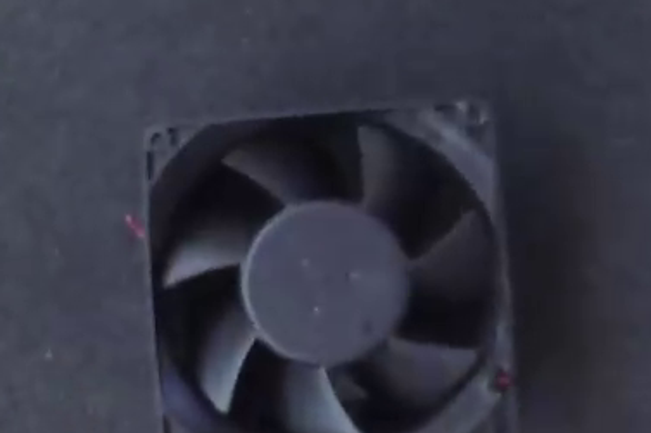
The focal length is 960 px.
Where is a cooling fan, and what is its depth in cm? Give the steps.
Location: (334, 311)
Endpoints: (154, 301), (505, 271)
Size in the image = sqrt((505 - 154)^2 + (301 - 271)^2) = 352 px
True size ≈ 9.2 cm
Distance from the camera = focal length * true size / size in the image = 960 * 9.2 / 352 = 25.1 cm
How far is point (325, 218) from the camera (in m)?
0.240
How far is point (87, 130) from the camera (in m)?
0.262
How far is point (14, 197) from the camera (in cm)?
26.1
